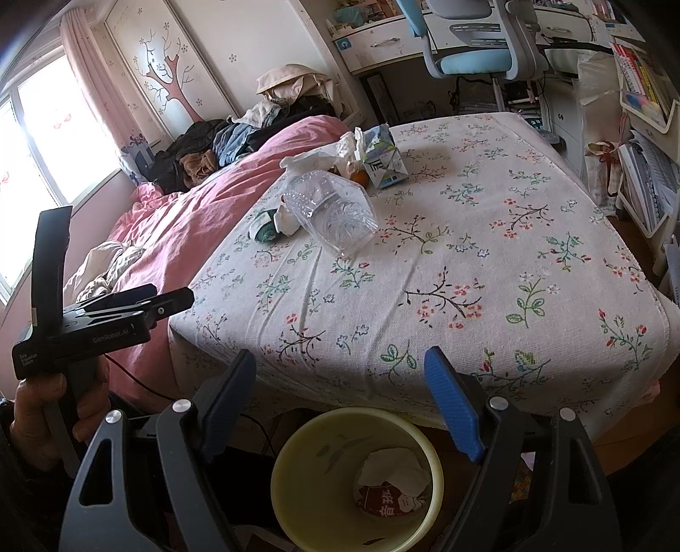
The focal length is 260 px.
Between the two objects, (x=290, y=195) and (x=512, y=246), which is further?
(x=290, y=195)

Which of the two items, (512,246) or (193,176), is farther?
(193,176)

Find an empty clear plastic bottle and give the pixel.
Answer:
[336, 212]

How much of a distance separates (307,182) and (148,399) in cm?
36.6

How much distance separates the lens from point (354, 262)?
225mm

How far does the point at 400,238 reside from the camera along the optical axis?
0.729 feet

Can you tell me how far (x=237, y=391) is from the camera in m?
0.087

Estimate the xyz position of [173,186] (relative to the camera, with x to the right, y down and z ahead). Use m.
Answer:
(-0.857, -0.509, 1.082)

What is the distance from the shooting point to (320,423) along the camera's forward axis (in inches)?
12.34

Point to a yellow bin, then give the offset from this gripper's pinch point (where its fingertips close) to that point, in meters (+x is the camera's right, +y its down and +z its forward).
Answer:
(357, 480), offset (0.033, 0.342, 0.274)

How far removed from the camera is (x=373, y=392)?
0.163 meters

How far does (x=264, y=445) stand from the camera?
0.437 metres

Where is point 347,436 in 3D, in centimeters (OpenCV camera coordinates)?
(1.1, 23.2, 35.5)

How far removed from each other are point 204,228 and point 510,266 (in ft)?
1.537

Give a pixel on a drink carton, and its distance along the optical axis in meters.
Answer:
(385, 159), 0.271 meters

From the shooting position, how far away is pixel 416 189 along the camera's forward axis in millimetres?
271

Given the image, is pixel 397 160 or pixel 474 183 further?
pixel 397 160

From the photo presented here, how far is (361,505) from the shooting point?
364 mm

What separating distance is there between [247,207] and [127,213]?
3.863 feet

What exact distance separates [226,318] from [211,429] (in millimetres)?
196
